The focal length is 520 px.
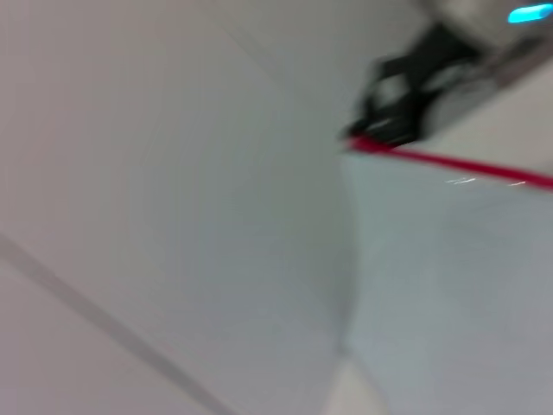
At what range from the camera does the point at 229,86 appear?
574 mm

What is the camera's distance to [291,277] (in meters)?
0.55

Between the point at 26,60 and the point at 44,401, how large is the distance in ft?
0.94

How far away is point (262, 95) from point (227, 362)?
0.29m

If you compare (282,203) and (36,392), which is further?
(282,203)

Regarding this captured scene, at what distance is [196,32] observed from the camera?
57.7cm

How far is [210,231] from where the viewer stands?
516 millimetres

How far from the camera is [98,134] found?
482 mm

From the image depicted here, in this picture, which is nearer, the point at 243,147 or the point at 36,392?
the point at 36,392

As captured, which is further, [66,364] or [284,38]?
[284,38]

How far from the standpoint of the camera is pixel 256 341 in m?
0.51

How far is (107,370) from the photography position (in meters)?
0.43

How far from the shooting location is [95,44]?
0.51 m

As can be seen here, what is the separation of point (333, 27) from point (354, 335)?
0.40 metres

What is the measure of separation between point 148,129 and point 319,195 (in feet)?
0.67

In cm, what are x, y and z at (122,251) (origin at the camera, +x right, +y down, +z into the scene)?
(-13.0, 3.6, 46.4)

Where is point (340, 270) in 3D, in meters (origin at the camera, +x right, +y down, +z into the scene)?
(0.079, 0.068, 0.592)

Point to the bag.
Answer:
(449, 285)
